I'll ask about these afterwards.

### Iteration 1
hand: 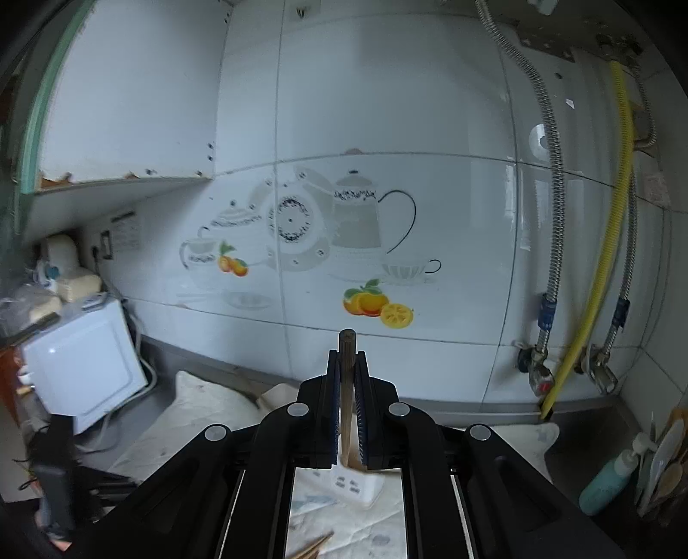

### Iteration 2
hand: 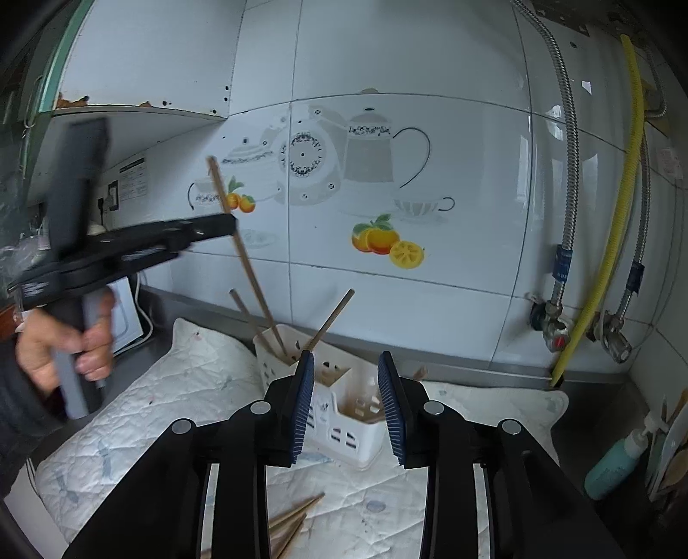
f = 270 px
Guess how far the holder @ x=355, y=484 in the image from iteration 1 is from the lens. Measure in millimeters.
Around 282 millimeters.
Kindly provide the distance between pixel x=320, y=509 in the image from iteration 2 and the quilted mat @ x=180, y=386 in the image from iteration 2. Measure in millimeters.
My estimate is 342 millimeters.
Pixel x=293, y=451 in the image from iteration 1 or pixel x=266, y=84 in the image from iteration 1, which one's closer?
The closer one is pixel x=293, y=451 in the image from iteration 1.
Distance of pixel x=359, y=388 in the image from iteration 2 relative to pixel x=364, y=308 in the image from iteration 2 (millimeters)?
~121 millimeters
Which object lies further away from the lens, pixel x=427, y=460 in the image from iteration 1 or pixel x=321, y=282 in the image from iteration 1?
Pixel x=321, y=282 in the image from iteration 1, it's more distant.
